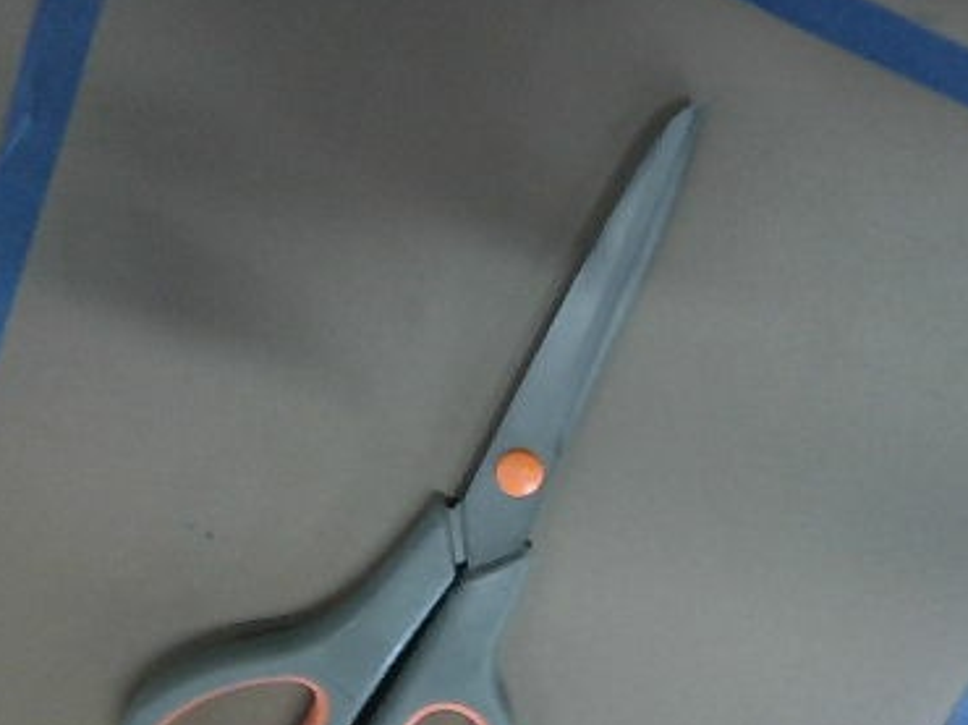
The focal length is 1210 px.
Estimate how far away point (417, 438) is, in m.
0.249
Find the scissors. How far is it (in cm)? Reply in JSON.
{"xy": [398, 653], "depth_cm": 25.7}
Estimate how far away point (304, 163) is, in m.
0.226
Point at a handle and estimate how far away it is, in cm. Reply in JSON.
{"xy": [446, 676], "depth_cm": 26.0}
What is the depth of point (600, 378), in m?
0.250
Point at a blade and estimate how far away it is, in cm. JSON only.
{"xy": [563, 370], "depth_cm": 24.5}
